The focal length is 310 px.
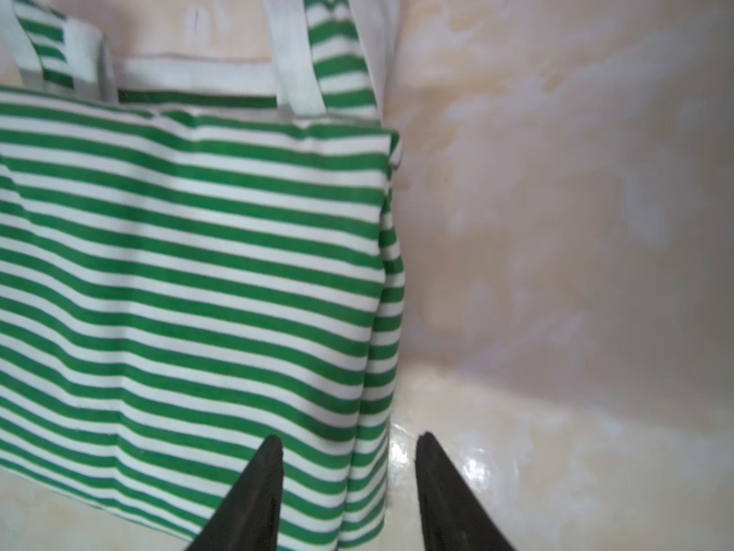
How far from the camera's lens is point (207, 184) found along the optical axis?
104 mm

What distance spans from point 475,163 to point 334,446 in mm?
111

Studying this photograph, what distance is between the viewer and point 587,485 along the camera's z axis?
12.1 centimetres

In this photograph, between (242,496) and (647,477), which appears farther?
(647,477)

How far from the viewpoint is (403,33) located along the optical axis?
0.375 feet

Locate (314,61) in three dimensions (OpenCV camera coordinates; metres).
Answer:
(-0.019, -0.070, 0.106)

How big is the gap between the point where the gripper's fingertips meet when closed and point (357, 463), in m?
0.033

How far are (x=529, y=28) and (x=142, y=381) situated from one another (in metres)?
0.189

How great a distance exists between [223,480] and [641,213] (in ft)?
0.590

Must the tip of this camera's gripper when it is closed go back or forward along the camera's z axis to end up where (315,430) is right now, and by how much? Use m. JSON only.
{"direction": "forward", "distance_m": 0.019}

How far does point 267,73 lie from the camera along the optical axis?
121mm

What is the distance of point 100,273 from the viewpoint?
109mm

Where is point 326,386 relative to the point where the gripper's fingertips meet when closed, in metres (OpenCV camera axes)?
(-0.007, -0.013, 0.017)

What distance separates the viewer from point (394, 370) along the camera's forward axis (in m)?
0.120

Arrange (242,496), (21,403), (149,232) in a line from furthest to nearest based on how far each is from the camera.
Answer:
(21,403) → (149,232) → (242,496)

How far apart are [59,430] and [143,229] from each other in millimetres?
101

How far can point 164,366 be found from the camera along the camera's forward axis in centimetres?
11.7

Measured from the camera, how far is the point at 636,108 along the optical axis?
0.351 feet

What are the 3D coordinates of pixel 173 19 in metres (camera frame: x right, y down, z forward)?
(-0.083, -0.103, 0.126)

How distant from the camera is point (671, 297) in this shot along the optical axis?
111 millimetres

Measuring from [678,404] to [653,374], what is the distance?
1.2cm

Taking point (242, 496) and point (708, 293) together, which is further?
point (708, 293)

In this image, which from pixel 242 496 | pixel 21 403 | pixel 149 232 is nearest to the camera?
pixel 242 496

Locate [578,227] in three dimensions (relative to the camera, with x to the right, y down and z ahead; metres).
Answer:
(0.073, -0.016, 0.113)

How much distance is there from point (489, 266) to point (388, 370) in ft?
0.174

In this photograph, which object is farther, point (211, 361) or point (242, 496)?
point (211, 361)

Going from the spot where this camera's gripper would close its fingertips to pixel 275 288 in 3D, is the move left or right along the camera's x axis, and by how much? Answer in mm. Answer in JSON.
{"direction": "left", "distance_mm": 25}
